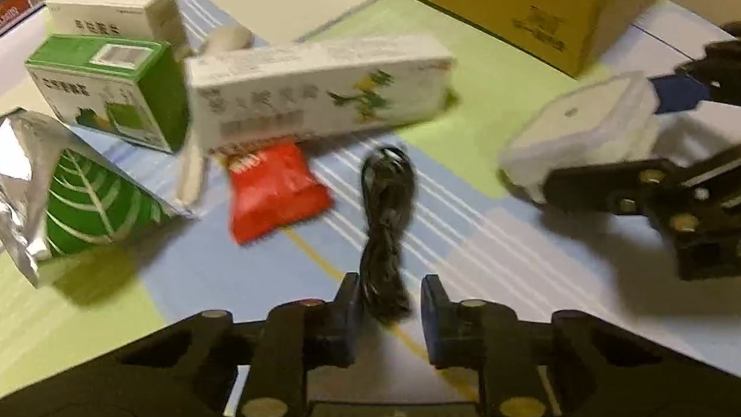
1. Rotate the picture 90 degrees clockwise: which edge, bottom or top, is the adapter now closer to?
bottom
2. If this photo were flipped top-to-bottom, which side of the red packet at x=274, y=194 would the adapter be on: left or right?
right
3. If this photo were rotated 90 degrees counterclockwise, would the red packet at x=274, y=194 be above or below the foil leaf pouch?
above
4. With x growing to the right, is centre_x minus the foil leaf pouch's x greater than zero?
yes
5. Suppose the planner mirrors the frame horizontally. Which side, right or left, holds the green box at x=108, y=87?
right
